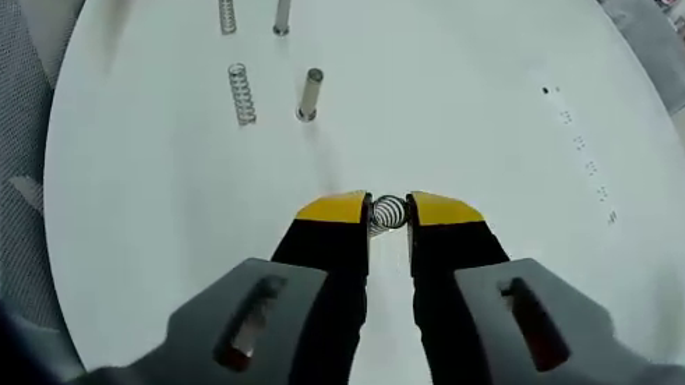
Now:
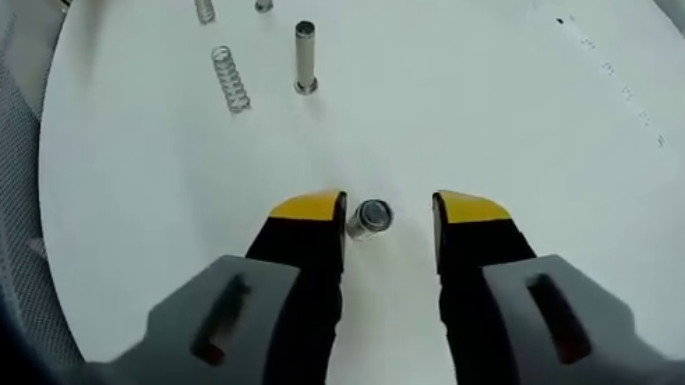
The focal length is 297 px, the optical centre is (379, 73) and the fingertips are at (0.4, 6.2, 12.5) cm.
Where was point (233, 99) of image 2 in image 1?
[241, 112]
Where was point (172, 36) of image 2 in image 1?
[193, 39]
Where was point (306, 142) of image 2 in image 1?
[298, 163]
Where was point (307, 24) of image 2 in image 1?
[318, 72]
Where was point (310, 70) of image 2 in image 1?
[312, 104]
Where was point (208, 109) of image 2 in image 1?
[216, 117]
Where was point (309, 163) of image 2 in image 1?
[300, 185]
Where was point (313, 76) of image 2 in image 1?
[313, 107]
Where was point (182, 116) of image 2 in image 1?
[194, 118]
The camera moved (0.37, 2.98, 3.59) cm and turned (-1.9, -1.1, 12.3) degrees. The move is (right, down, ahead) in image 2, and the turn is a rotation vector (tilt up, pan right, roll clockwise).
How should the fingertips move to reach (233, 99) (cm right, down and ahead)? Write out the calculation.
In image 1: (241, 112)
Lens distortion: too large to triangulate
Depth ≈ 19.1 cm
Right of the camera ≈ -10.4 cm
Down from the camera ≈ 1.9 cm
From the fingertips = (right, down, depth) - fingertips = (-10.4, 1.9, 19.1) - (0.4, 6.2, 12.5) = (-10.8, -4.3, 6.6) cm
Between the fingers? no
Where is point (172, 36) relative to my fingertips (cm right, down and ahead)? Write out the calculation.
In image 1: (193, 39)
Lens distortion: too large to triangulate
Depth ≈ 21.3 cm
Right of the camera ≈ -18.3 cm
Down from the camera ≈ -3.2 cm
From the fingertips = (right, down, depth) - fingertips = (-18.3, -3.2, 21.3) - (0.4, 6.2, 12.5) = (-18.7, -9.4, 8.8) cm
Between the fingers? no
